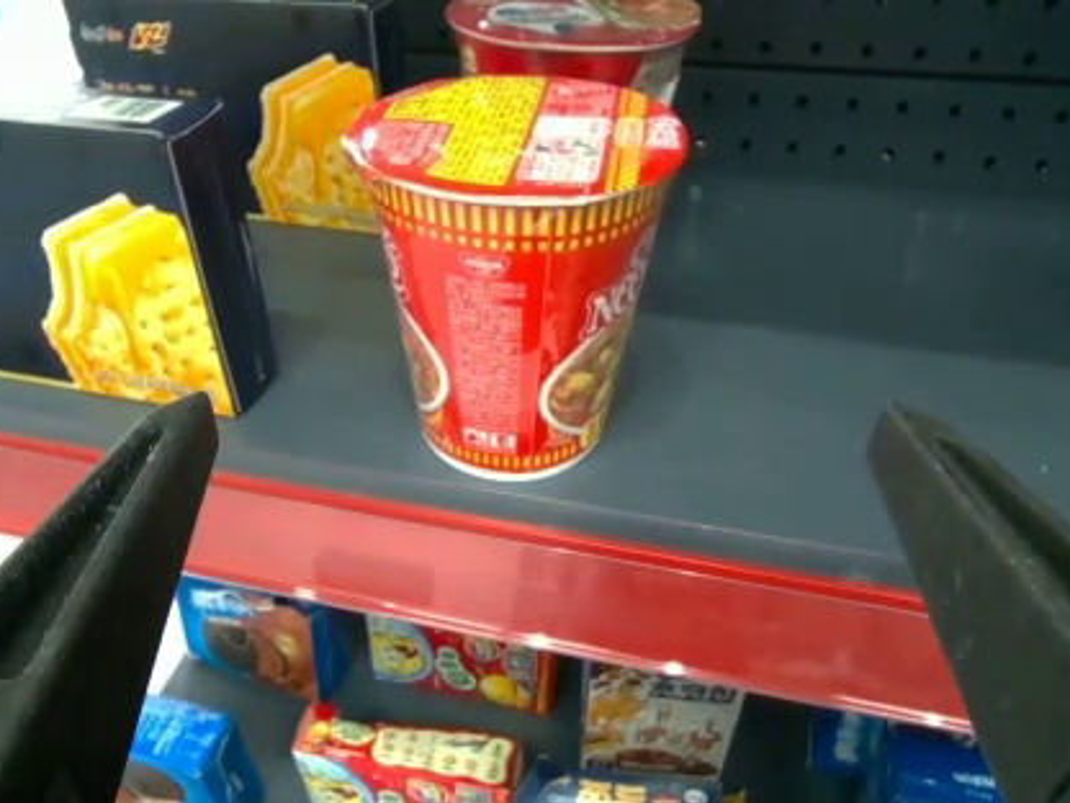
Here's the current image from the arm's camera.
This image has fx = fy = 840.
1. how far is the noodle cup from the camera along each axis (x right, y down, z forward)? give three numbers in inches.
(0.4, -3.2, 8.6)
